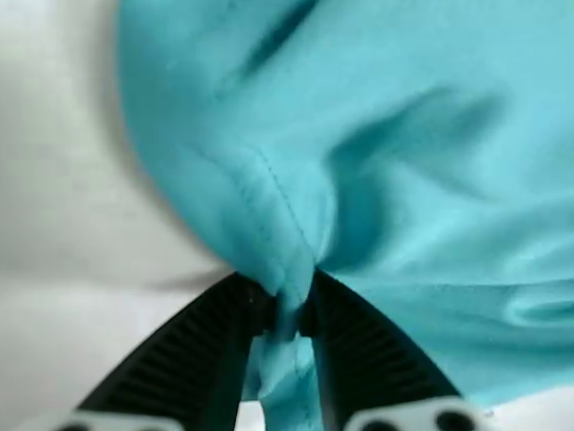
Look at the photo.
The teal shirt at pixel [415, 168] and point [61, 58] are 3.3 inches apart.
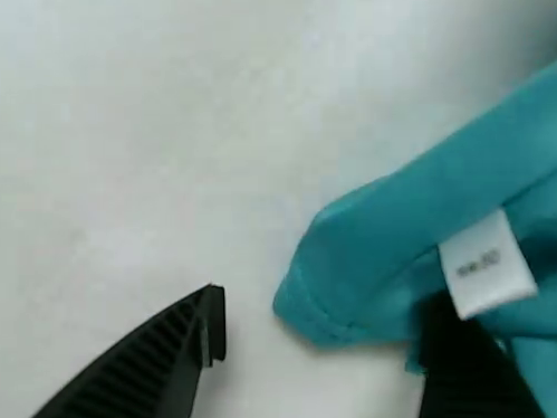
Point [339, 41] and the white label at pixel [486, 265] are 2.5 inches apart.
